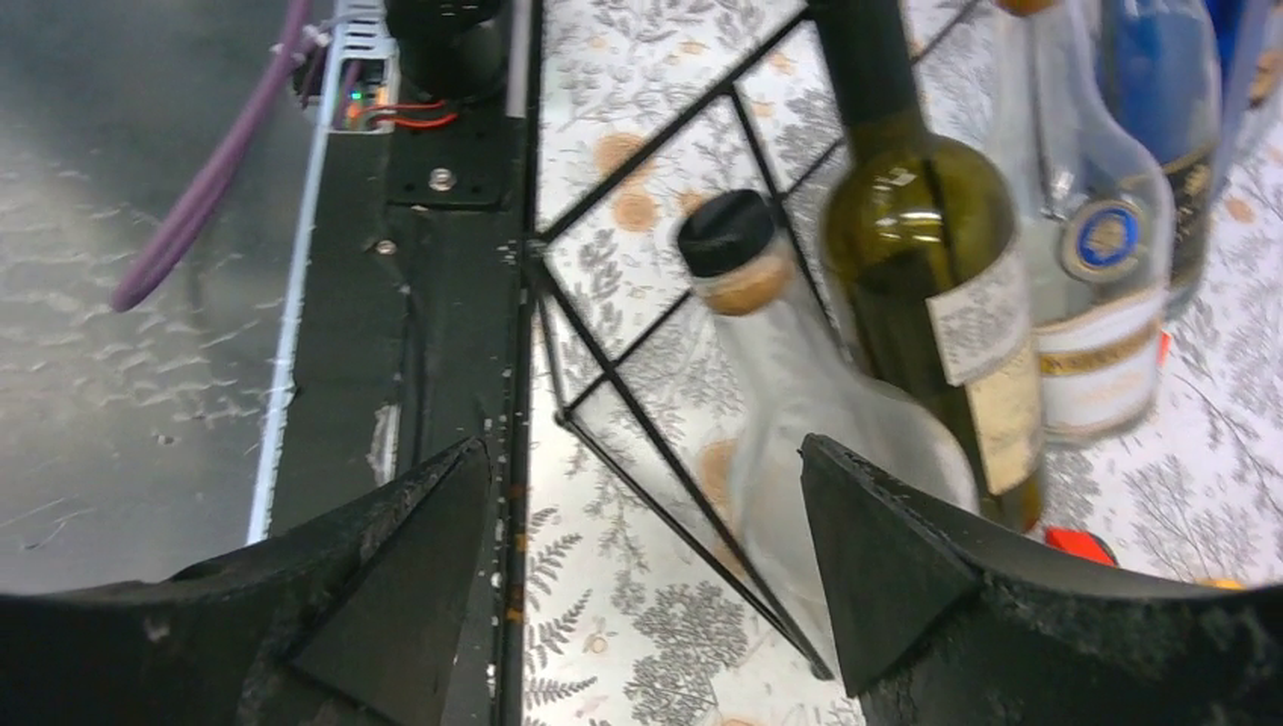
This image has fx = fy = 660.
> Should I tell a person facing the camera to turn to their left from the black cap at pixel [728, 227] to find the wine bottle at pixel [923, 263]?
yes
> To push the wine bottle at pixel [923, 263] off the farther of the photo's left and right edges, which side of it do I poke, right or left?
right
> If the black cap at pixel [728, 227] were packed so it is in the same image column as the blue bottle at pixel [1161, 68], would that mean pushing it right?
yes
> If someone viewed this photo upside down, would the blue bottle at pixel [1161, 68] look higher than the black cap at pixel [728, 227] to them?
no
> If one sentence says the blue bottle at pixel [1161, 68] is not left of centre and another says the blue bottle at pixel [1161, 68] is not right of centre, which sentence is correct, the first or the second?
the first
